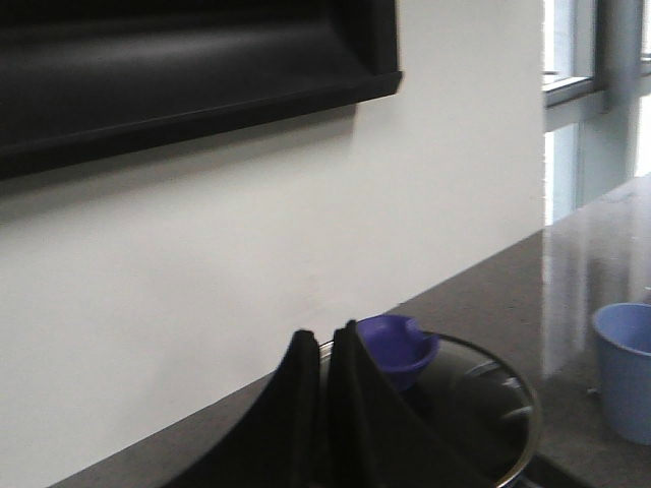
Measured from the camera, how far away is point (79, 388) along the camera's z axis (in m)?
0.46

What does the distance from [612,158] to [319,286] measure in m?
1.46

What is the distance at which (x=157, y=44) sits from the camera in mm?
405

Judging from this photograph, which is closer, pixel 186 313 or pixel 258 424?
pixel 258 424

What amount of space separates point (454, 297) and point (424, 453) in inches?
25.80

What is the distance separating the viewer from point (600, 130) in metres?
1.66

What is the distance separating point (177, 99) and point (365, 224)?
0.970ft

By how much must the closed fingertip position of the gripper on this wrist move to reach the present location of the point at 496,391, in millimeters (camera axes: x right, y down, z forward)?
(113, 78, 216)

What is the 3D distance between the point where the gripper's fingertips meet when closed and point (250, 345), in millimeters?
469

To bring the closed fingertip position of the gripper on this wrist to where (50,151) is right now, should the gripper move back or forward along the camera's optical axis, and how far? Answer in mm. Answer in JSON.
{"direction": "forward", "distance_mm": 225}

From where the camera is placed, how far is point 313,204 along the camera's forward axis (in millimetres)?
570

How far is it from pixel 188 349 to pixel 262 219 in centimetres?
15.5

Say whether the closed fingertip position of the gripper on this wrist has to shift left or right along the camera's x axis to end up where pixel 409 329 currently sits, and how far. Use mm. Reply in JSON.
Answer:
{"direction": "right", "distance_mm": 54}

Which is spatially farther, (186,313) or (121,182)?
(186,313)

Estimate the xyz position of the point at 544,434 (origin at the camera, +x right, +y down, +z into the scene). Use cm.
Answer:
(20.3, 19.6, 47.0)

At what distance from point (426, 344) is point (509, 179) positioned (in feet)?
1.85

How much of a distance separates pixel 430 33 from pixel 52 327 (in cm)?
52.2

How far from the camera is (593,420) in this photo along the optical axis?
47.9cm

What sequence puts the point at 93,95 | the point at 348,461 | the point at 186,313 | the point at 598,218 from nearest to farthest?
1. the point at 348,461
2. the point at 93,95
3. the point at 186,313
4. the point at 598,218

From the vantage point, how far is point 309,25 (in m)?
0.50

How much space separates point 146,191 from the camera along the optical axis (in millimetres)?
456

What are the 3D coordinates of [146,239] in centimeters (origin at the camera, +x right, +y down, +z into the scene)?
(-16.6, 1.5, 46.6)

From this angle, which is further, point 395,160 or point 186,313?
point 395,160

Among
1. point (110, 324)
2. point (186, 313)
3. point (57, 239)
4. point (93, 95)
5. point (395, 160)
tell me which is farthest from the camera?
point (395, 160)

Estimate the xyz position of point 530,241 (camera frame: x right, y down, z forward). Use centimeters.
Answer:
(33.7, 2.9, 83.2)

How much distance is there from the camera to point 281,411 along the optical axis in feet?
0.25

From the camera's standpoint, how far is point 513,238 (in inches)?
33.50
